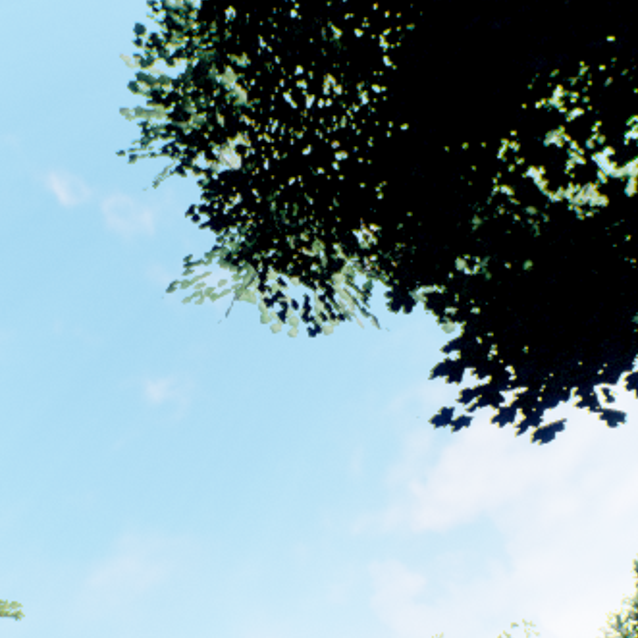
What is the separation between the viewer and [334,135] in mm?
14329

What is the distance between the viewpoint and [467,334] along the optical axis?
12.9 m

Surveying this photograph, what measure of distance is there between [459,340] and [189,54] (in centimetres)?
979

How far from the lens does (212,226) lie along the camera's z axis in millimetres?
15227

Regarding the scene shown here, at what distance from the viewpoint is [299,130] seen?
46.0ft

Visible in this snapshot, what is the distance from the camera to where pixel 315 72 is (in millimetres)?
12789

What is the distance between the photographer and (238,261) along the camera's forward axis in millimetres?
16744

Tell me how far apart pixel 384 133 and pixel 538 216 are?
424 centimetres

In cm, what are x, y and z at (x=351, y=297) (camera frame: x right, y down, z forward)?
(79, -48, 1700)

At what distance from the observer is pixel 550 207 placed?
1129 centimetres

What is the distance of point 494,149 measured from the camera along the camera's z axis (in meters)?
12.3

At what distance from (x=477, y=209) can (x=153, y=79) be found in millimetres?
9787

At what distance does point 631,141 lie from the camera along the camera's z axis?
365 inches

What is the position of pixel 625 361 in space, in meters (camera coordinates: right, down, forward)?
(3.83, 0.60, 8.23)

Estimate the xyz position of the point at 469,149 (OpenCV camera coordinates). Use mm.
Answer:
(2598, -2931, 11799)
